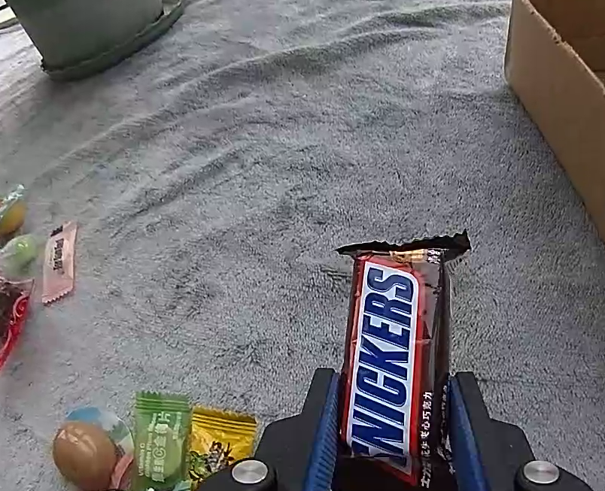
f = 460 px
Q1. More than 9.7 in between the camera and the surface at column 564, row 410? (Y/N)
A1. N

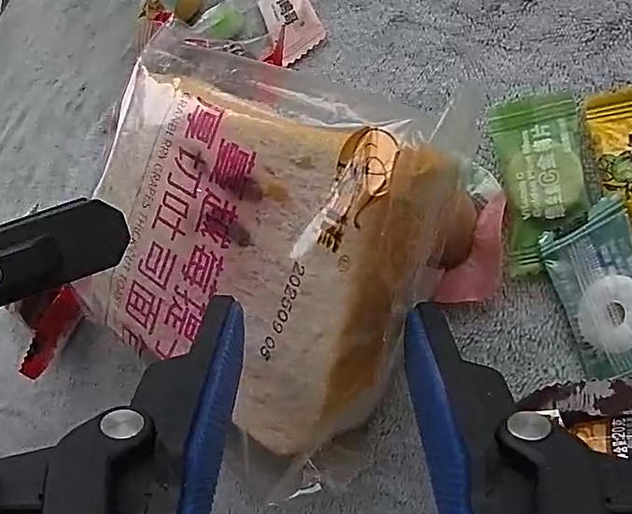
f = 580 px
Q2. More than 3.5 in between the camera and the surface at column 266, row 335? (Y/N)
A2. Y

